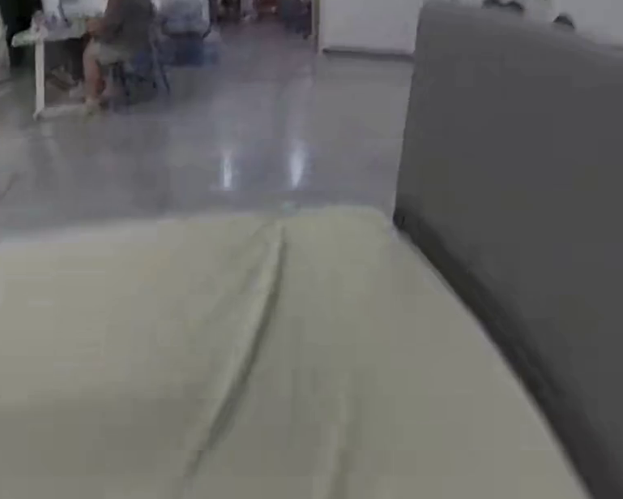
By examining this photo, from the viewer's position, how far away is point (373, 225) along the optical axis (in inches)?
41.54

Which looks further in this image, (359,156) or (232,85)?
(232,85)

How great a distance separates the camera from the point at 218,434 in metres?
0.524

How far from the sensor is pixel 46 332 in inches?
24.91

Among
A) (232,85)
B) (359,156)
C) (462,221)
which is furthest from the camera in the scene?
(232,85)

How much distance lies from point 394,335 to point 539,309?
0.239m

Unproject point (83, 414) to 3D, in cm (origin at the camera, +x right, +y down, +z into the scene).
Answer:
(-28.8, 21.0, 51.3)

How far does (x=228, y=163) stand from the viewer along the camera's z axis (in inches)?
107.94

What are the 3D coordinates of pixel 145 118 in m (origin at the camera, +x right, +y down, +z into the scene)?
(-1.259, -1.098, 3.495)

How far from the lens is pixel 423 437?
0.569m

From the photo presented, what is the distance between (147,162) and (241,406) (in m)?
2.379

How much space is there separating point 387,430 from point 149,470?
12.10 inches

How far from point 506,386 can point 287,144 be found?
104.48 inches

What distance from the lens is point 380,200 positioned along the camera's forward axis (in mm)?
2529

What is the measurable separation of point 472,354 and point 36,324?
714mm

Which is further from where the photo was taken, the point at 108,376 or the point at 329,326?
the point at 329,326

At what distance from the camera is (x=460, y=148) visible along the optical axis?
33.55 inches

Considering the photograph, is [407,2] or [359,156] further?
[407,2]

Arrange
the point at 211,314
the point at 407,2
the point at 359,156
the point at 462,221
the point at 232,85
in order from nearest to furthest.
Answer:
the point at 211,314
the point at 462,221
the point at 359,156
the point at 232,85
the point at 407,2

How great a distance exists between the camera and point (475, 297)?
0.834 metres

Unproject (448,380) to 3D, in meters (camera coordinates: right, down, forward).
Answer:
(0.212, 0.181, 0.666)

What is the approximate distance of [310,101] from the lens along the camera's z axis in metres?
4.294

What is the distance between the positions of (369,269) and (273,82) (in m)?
4.420
